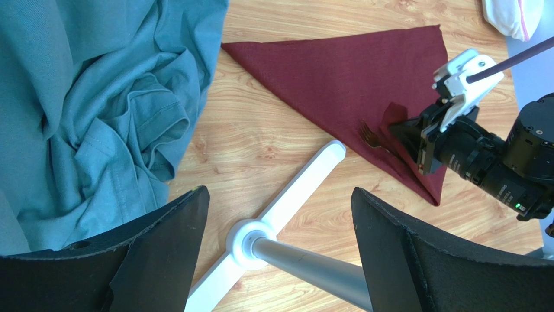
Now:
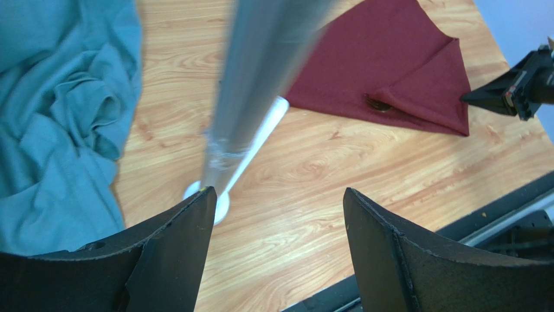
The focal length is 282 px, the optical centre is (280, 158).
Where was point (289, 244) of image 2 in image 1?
[316, 293]
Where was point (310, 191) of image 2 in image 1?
[344, 241]
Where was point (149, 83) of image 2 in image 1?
[213, 97]
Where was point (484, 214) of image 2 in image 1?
hidden
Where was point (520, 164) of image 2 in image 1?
[513, 241]
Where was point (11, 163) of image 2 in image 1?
[61, 174]
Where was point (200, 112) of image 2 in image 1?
[258, 141]
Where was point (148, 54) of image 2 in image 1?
[218, 63]
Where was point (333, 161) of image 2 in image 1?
hidden
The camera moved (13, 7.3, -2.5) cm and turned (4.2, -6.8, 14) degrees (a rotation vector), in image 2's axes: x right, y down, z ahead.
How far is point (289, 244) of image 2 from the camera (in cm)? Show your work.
In image 1: (316, 293)
Lens distortion: small
With the camera's turn undone = (316, 293) rotated by (-4.2, 6.8, -14) degrees = (389, 306)
Disparity in x = 389 − 289 = 100 px
Pixels from centre = 389 − 280 = 109 px
Depth = (focal length × move right − pixels from centre × move ahead) ÷ disparity = (282 × 13 − 109 × (-2.5)) ÷ 100 = (3666 − (-272.5)) ÷ 100 = 3938.5 ÷ 100 = 39.4 cm
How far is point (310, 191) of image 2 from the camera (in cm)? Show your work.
In image 1: (344, 241)
Lens distortion: small
With the camera's turn undone = (344, 241) rotated by (-4.2, 6.8, -14) degrees = (404, 244)
Disparity in x = 404 − 310 = 94 px
Pixels from centre = 404 − 280 = 124 px
Depth = (focal length × move right − pixels from centre × move ahead) ÷ disparity = (282 × 13 − 124 × (-2.5)) ÷ 94 = (3666 − (-310)) ÷ 94 = 3976 ÷ 94 = 42.3 cm
